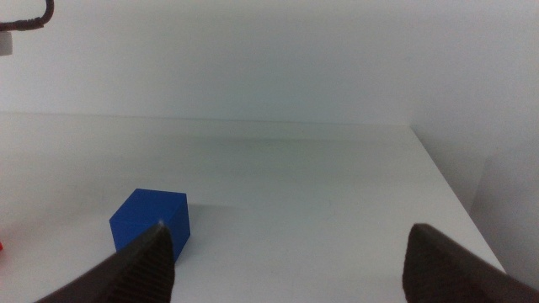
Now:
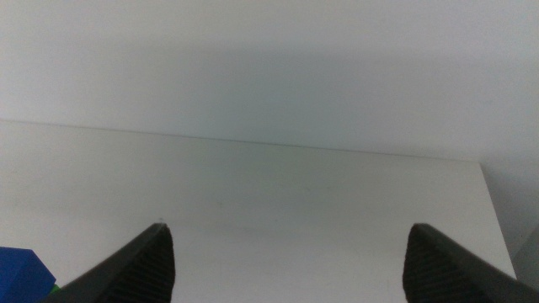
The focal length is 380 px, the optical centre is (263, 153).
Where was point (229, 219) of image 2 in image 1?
[166, 166]
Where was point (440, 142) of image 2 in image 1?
[372, 106]
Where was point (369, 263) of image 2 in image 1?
[311, 189]
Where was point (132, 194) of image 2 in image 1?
[61, 153]
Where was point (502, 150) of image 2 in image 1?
[428, 110]
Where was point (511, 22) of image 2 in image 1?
out of view
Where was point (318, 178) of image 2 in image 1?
[260, 139]
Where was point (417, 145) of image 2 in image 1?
[351, 110]
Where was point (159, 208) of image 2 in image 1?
[90, 161]
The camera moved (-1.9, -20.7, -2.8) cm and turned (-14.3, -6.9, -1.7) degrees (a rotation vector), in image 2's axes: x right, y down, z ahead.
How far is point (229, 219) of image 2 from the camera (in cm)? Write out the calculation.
In image 1: (166, 166)
Lens distortion: small
Without the rotation = (166, 166) rotated by (14.3, 6.9, 1.7) degrees = (213, 68)
Disparity in y = 68 - 219 = -151 px
Pixels from centre = 68 - 153 = -85 px
Depth = (focal length · move down - pixels from centre · move ahead) / disparity = (380 · (-20.7) - (-85) · (-2.8)) / (-151) = (-7866 - 238) / (-151) = -8104 / (-151) = 53.7 cm
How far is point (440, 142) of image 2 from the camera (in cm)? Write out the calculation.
In image 1: (372, 106)
Lens distortion: small
Without the rotation = (372, 106) rotated by (14.3, 6.9, 1.7) degrees = (436, 4)
Disparity in y = 4 - 142 = -138 px
Pixels from centre = 4 - 153 = -149 px
Depth = (focal length · move down - pixels from centre · move ahead) / disparity = (380 · (-20.7) - (-149) · (-2.8)) / (-138) = (-7866 - 417.2) / (-138) = -8283.2 / (-138) = 60.0 cm
